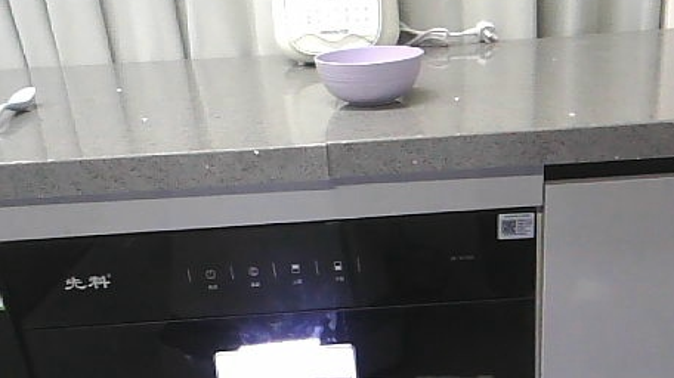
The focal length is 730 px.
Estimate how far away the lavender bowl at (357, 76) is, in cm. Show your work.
Real size ~ 11.5 cm
Edge pixels: (321, 76), (417, 76)
Size in pixels = 417 - 321 = 96 px
Distance = focal length * real size / size in pixels = 730 * 11.5 / 96 = 87.4 cm
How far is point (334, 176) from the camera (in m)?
0.767
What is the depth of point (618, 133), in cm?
75.3
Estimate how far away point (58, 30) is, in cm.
132.9
